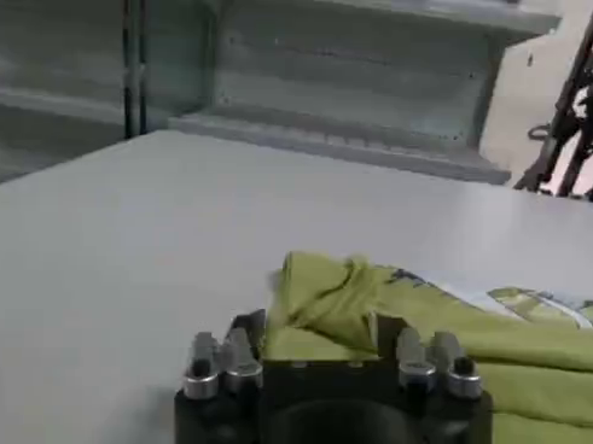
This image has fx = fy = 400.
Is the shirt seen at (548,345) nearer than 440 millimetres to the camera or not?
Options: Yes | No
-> Yes
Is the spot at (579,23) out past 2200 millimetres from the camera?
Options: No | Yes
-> No
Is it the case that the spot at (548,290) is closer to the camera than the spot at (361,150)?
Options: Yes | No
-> Yes
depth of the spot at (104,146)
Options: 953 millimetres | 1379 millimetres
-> 1379 millimetres
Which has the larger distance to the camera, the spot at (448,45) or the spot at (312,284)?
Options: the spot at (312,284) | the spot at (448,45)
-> the spot at (448,45)
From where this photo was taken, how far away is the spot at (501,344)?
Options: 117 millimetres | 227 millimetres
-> 227 millimetres
